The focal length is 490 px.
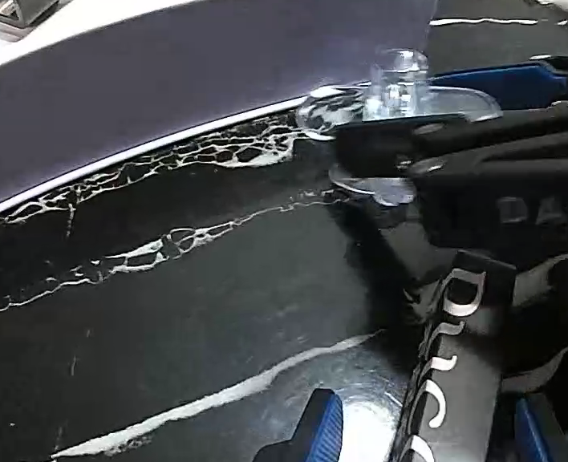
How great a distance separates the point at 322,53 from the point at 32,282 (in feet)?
0.442

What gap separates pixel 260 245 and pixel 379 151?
50 mm

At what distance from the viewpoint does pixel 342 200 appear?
17.3cm

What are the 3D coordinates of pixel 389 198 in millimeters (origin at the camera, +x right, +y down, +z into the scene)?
(36, -11, 167)

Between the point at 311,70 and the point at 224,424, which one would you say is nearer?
the point at 224,424

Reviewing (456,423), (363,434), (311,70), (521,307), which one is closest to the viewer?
(456,423)

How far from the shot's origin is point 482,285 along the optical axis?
12.4 cm

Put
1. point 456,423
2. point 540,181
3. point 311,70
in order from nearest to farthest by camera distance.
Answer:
1. point 540,181
2. point 456,423
3. point 311,70

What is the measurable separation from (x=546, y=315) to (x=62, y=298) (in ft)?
0.532

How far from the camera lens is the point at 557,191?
7.9 centimetres

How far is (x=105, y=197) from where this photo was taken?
175mm

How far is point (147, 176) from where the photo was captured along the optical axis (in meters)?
0.180

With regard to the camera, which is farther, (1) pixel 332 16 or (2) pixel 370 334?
(1) pixel 332 16

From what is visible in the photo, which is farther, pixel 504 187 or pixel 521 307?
pixel 521 307

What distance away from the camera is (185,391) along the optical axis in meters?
0.135

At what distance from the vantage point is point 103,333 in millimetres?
145

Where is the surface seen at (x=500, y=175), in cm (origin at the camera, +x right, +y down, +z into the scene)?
(4.0, -1.1, 8.7)

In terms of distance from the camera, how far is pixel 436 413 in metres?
0.104

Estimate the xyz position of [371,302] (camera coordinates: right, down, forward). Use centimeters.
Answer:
(2.7, 2.2, 15.0)

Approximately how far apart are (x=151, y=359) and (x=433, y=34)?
0.673 feet

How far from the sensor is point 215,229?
6.53 inches

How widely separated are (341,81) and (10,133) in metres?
0.132

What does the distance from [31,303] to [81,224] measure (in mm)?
33
